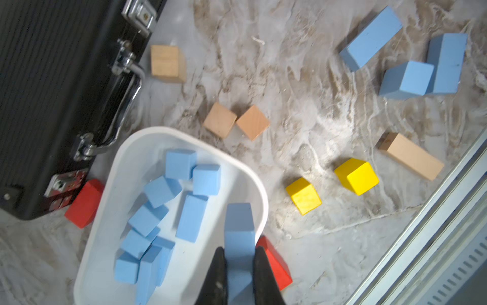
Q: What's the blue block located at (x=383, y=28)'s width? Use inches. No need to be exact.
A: About 1 inch.
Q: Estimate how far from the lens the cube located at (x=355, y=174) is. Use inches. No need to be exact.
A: About 8 inches.
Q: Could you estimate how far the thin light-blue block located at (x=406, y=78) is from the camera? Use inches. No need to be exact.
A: About 7 inches.
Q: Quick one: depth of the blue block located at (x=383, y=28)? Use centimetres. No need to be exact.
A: About 19 centimetres.
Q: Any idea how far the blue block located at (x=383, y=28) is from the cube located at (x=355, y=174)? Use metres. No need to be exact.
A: About 0.16 metres.
